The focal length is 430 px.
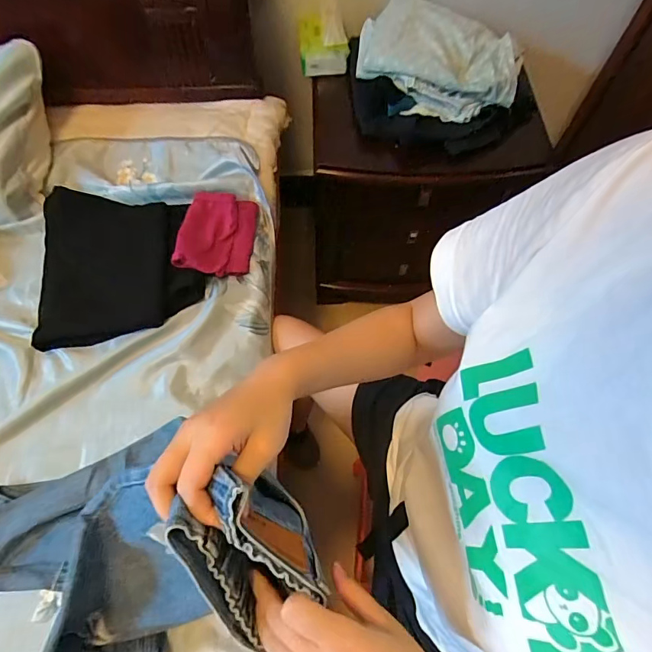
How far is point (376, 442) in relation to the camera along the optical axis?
2.299ft

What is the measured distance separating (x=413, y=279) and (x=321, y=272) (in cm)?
25.8

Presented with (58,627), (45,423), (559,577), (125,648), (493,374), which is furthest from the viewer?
(45,423)

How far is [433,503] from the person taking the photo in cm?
37.8

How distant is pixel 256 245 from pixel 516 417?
2.044ft

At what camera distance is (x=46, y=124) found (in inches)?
33.73

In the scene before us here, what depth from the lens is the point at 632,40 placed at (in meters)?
0.947

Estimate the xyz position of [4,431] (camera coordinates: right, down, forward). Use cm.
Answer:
(-48.6, 16.0, 61.4)

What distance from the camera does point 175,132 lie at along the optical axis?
2.995 feet

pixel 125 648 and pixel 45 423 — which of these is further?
pixel 45 423

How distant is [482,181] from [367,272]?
393 mm

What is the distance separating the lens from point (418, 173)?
0.900m

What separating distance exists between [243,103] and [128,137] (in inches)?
9.96

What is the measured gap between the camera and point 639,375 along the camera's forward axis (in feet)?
0.692

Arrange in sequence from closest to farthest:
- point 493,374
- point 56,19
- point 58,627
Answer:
point 493,374, point 58,627, point 56,19

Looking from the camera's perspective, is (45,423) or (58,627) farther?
(45,423)

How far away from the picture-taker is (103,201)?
0.800m

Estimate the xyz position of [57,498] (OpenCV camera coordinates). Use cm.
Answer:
(-35.3, 22.8, 53.1)

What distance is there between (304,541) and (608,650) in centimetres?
18.8

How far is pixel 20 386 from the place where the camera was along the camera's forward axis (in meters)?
0.654

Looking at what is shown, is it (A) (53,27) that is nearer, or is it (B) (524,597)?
(B) (524,597)

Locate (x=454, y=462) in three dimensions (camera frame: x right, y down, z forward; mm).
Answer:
(93, 100, 308)

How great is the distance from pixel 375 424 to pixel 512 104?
2.224 ft
